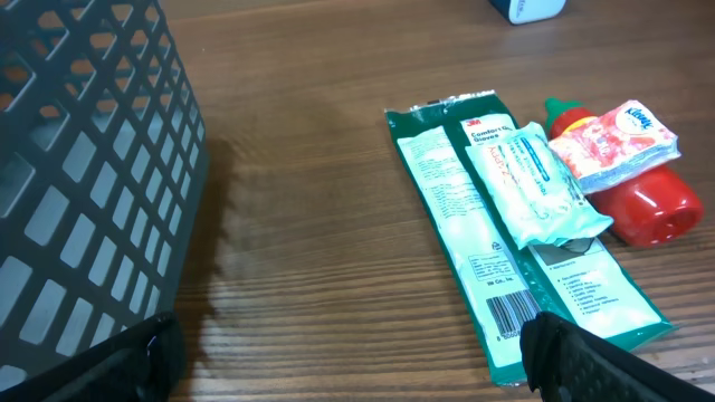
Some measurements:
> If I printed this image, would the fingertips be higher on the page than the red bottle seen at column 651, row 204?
no
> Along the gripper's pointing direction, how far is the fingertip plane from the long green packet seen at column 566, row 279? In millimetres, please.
157 millimetres
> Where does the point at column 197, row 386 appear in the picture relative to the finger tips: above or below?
below
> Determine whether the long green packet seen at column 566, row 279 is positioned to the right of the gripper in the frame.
yes
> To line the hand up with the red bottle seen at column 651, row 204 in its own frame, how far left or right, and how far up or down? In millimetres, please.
right 224 millimetres, down 50 millimetres
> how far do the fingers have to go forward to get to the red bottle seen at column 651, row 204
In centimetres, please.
17.4 centimetres
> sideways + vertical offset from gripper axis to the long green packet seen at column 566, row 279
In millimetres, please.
right 164 millimetres, down 107 millimetres
